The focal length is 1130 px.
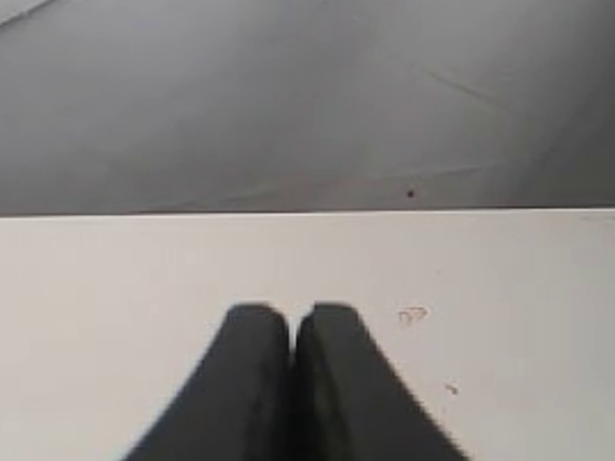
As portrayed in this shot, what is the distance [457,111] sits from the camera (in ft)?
3.063

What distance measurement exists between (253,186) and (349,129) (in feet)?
0.318

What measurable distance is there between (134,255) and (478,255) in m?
0.199

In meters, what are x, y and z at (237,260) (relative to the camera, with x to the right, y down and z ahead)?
(-0.040, 0.017, 0.655)

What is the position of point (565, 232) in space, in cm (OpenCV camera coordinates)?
(15.2, 0.1, 67.7)

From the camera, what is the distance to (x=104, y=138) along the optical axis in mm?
939

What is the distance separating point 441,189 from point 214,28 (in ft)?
0.785

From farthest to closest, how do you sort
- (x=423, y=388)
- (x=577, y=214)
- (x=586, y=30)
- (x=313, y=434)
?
(x=586, y=30)
(x=577, y=214)
(x=423, y=388)
(x=313, y=434)

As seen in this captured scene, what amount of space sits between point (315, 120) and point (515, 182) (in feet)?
0.588

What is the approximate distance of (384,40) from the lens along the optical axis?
90.2 cm

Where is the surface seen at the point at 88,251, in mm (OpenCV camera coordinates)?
(-130, 12, 670)

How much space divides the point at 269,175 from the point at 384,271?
1.099ft

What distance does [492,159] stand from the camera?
0.956 metres

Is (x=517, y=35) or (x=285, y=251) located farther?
(x=517, y=35)

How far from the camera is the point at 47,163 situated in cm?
94.9

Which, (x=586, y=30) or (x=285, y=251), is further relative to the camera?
(x=586, y=30)

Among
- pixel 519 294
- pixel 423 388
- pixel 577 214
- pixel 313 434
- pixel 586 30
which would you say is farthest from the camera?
pixel 586 30

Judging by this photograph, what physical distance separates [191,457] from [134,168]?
34.70 inches

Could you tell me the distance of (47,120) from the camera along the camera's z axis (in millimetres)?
930

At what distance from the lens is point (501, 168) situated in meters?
0.960

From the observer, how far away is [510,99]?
930mm

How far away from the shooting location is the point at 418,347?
22.37 inches

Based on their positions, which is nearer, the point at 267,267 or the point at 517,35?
the point at 267,267
